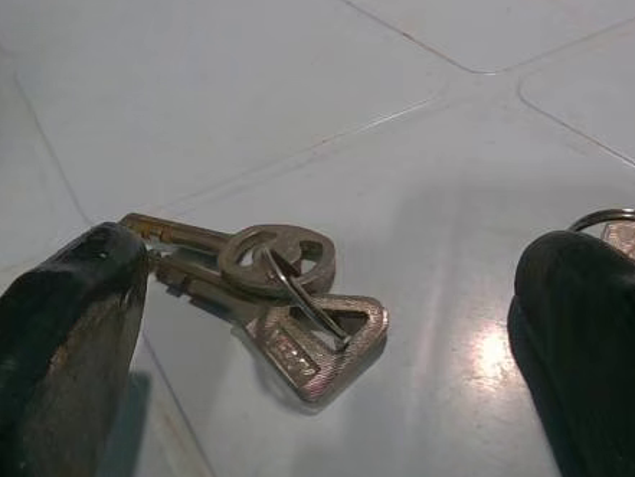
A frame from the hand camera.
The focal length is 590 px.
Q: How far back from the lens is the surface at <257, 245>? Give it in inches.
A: 4.7
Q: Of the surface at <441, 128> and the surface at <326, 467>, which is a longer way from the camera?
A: surface at <441, 128>
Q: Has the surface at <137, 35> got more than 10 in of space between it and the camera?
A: Nope
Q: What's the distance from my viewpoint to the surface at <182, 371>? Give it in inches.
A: 4.2
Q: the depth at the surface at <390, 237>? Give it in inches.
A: 4.8
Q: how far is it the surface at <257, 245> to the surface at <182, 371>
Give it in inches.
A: 1.1
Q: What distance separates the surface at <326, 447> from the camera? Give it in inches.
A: 3.8
